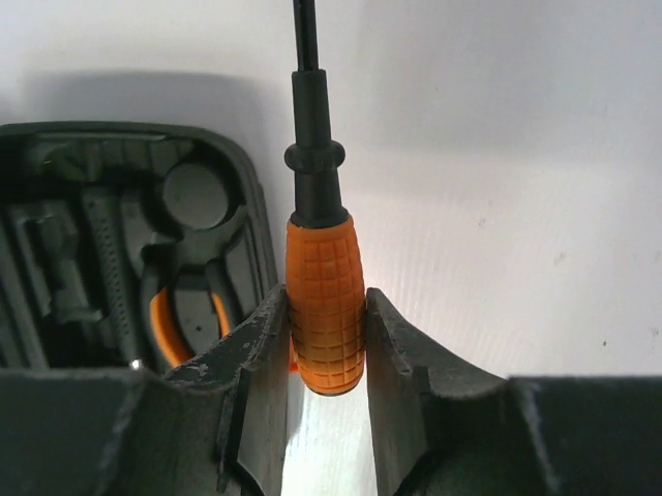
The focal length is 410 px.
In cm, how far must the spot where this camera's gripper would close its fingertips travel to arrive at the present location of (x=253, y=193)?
7.0

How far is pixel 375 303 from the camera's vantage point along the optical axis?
0.121m

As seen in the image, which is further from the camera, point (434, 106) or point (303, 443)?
point (303, 443)

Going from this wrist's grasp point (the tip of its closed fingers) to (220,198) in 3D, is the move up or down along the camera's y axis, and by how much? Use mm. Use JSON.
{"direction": "up", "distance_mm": 41}

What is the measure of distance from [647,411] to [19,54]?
0.281 meters

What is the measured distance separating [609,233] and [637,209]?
0.017 meters

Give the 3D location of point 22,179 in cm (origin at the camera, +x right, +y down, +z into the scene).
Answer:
(-16.2, -3.6, 20.7)

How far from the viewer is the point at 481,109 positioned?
7.59 inches

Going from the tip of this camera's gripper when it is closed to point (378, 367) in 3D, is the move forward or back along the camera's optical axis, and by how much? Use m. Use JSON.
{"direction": "back", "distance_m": 0.057}

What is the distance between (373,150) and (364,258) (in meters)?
0.060

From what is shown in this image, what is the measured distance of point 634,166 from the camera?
194mm

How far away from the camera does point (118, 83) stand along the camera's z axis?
0.207 meters

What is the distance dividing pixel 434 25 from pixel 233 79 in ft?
0.326

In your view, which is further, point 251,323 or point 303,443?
point 303,443

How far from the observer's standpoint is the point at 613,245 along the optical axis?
0.683 feet

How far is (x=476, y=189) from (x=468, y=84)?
5.1 cm

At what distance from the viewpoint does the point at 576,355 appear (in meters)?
0.232

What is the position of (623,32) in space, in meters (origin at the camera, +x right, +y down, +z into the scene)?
(0.127, -0.094, 0.176)

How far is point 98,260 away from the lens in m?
0.218

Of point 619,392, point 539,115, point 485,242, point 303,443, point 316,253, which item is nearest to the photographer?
point 619,392

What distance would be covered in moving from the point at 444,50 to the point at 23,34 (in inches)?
8.29

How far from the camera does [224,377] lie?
71mm

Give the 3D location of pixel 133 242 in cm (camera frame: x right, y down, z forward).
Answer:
(-10.7, -0.3, 21.5)

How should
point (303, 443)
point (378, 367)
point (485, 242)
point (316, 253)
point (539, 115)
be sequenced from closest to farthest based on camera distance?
point (378, 367), point (316, 253), point (539, 115), point (485, 242), point (303, 443)

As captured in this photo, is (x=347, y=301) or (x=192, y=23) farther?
(x=192, y=23)

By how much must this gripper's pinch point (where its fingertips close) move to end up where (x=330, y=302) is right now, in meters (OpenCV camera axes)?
(0.001, 0.000, -0.026)

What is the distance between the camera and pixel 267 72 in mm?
198
